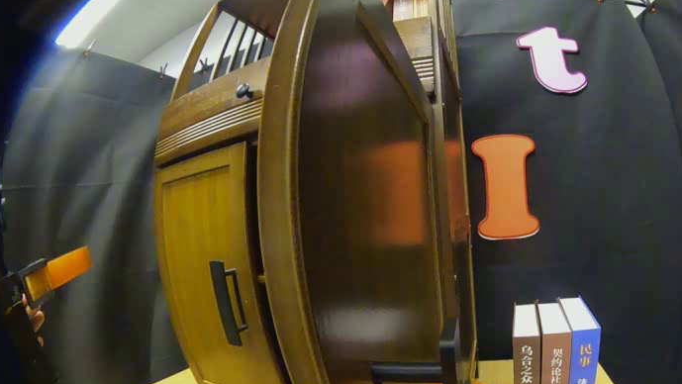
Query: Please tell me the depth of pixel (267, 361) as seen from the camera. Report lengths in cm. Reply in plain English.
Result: Estimated at 44.6 centimetres.
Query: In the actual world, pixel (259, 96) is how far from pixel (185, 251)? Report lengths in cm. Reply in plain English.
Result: ~33.0 centimetres
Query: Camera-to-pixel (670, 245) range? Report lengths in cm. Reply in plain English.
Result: It's roughly 50.0 centimetres from the lens.
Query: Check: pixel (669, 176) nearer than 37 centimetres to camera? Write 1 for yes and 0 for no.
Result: 0
